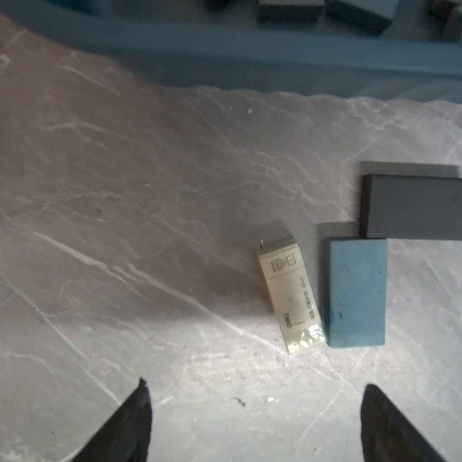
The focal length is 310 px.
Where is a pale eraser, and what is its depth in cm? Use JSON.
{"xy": [282, 262], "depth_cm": 12.3}
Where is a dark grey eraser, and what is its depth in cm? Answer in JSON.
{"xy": [411, 207], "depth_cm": 12.6}
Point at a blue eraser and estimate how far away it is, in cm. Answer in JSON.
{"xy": [354, 256], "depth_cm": 12.6}
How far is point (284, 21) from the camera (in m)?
0.12
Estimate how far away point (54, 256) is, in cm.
13.1
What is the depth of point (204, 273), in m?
0.14
